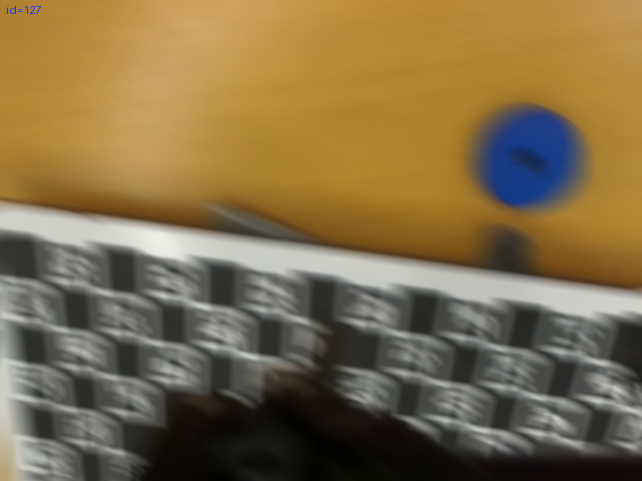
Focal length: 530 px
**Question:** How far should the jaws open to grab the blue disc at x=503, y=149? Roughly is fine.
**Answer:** 4cm

